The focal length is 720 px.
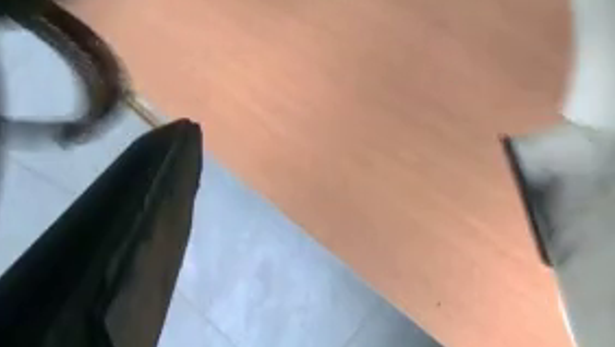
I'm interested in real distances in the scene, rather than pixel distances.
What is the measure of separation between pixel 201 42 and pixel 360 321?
0.84m

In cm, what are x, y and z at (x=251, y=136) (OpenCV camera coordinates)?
(-3.7, -2.7, 50.9)

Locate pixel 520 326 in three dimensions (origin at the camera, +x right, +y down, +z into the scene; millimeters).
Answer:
(121, 87, 395)

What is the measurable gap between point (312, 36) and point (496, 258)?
21.8 cm

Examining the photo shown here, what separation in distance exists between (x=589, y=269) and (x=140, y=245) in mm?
92

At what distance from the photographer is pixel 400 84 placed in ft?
1.60

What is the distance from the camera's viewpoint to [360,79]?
0.50 m

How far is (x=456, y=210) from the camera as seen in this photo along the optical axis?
0.44 metres

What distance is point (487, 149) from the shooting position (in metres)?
0.45

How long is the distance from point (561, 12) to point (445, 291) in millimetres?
209

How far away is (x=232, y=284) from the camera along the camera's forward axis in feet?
4.65

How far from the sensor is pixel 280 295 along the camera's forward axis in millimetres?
1371

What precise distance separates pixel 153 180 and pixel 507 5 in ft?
1.41

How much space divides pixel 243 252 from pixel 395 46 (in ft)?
3.23

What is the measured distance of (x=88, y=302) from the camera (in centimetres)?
8.4

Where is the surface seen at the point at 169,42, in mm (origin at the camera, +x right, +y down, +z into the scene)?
(-105, -102, 569)

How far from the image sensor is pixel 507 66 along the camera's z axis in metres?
0.47

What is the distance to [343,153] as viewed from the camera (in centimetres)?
47.9
